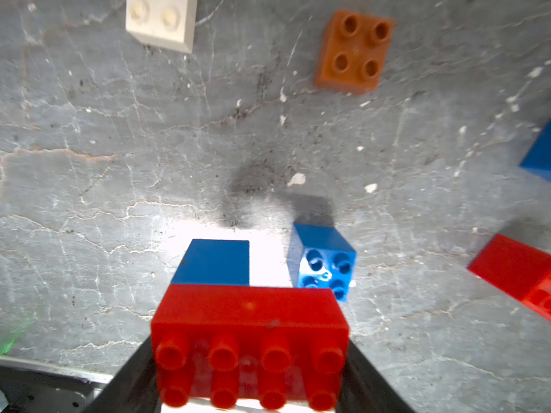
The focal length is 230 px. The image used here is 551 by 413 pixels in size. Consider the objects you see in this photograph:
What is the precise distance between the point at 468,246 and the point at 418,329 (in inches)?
2.90

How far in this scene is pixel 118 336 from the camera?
7.28 inches

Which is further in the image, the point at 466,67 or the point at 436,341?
the point at 436,341

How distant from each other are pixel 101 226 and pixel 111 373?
0.436ft

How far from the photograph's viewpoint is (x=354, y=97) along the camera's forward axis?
0.504 ft

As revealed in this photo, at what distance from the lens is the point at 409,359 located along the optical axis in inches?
8.43

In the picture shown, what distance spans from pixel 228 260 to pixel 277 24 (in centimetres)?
13.1

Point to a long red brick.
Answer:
(249, 314)

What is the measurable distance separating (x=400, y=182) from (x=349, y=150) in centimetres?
4.3

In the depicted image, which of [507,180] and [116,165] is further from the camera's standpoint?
[507,180]

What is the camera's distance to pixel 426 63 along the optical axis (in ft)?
0.502

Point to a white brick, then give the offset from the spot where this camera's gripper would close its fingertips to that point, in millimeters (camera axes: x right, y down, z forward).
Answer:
(162,21), offset (-49, -140, 20)

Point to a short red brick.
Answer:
[533, 279]

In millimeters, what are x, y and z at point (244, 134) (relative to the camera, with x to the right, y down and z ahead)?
(-21, -45, 153)

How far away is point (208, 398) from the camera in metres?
0.079

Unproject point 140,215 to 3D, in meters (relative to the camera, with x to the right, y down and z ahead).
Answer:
(-0.099, 0.006, 0.160)

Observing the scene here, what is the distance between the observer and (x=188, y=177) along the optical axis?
15.6cm

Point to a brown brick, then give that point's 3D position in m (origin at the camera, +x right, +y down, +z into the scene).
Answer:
(353,54), at (0.041, -0.076, 0.130)

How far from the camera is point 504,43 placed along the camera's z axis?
0.154m

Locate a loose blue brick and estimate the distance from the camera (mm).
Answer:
[323, 262], 135 mm

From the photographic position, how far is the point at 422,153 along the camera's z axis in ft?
0.549

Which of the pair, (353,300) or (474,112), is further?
(353,300)
